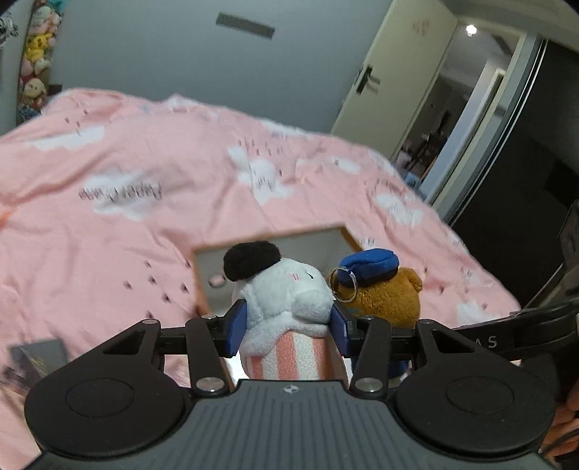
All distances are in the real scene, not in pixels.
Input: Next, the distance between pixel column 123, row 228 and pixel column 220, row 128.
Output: The 3D distance between pixel column 123, row 228 and pixel column 220, row 128 comes to 37.0 cm.
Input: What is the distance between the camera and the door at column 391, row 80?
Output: The camera sees the door at column 391, row 80 at a depth of 185.0 cm.
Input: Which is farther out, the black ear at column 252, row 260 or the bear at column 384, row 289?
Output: When the black ear at column 252, row 260 and the bear at column 384, row 289 are compared by camera distance, the farther is the bear.
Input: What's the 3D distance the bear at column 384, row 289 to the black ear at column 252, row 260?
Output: The straight-line distance between the bear at column 384, row 289 and the black ear at column 252, row 260 is 8.7 cm.
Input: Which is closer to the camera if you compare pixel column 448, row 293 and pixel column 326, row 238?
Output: In the comparison between pixel column 448, row 293 and pixel column 326, row 238, the closer to the camera is pixel column 326, row 238.
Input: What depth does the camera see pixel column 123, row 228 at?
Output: From the viewpoint of this photo, pixel column 123, row 228 is 41.3 cm away.
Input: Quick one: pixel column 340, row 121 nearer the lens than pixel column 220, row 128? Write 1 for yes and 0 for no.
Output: 0
